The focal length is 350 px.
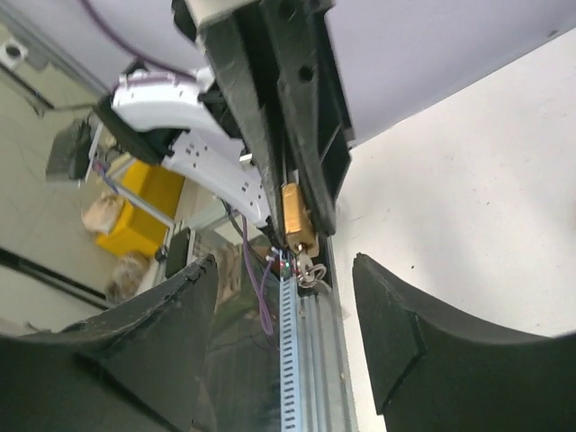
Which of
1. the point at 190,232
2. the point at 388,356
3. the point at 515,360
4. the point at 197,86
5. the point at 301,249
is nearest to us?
the point at 515,360

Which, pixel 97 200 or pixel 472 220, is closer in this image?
pixel 472 220

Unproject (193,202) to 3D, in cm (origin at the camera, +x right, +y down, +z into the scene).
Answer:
(-78.5, -13.5, 288.0)

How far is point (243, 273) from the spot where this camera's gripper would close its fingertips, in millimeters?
965

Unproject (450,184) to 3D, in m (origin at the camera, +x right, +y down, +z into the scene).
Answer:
(0.275, -0.057, 0.595)

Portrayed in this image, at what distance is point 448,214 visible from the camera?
565 mm

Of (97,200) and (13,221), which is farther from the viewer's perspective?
(97,200)

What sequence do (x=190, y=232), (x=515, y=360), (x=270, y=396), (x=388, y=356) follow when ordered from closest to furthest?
(x=515, y=360) < (x=388, y=356) < (x=270, y=396) < (x=190, y=232)

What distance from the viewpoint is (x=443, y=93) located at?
0.776m

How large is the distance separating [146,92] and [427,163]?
0.493 metres

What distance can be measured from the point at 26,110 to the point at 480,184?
3171mm

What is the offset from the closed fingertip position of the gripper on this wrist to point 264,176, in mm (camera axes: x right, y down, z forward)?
(-11, -38, 27)

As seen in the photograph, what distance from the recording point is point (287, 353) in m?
0.603

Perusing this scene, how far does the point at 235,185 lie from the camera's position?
21.88 inches

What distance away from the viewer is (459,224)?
546mm

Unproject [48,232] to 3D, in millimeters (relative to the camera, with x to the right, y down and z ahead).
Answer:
(-1703, 100, 2448)

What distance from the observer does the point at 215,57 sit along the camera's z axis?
18.2cm

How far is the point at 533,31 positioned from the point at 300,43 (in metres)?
0.793

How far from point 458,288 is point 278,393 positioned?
0.328 metres

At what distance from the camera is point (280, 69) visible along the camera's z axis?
6.96 inches

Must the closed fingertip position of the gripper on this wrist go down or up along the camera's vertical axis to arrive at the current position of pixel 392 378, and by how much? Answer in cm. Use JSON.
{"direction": "down", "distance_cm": 2.6}

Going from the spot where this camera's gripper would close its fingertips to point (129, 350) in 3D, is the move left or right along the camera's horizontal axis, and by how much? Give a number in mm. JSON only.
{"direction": "left", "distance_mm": 29}

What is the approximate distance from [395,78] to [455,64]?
0.428 feet

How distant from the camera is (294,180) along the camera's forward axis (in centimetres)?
18.5

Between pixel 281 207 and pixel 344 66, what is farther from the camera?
pixel 344 66

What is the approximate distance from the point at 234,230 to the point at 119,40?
60.8 centimetres

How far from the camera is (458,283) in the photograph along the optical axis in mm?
495
